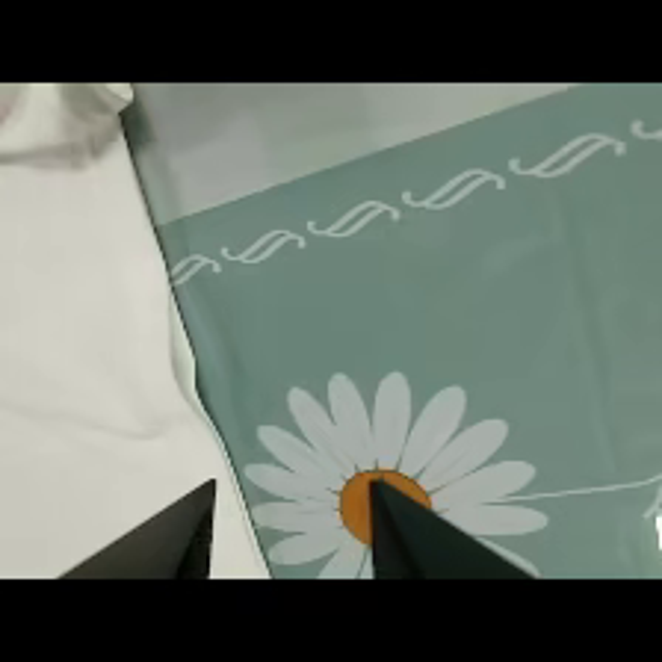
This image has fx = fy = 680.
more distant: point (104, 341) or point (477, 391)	point (104, 341)
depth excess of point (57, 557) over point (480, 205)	116 mm
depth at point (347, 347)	255 mm
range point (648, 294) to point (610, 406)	40 mm
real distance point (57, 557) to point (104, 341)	122 mm
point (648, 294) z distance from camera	216 mm
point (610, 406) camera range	233 mm
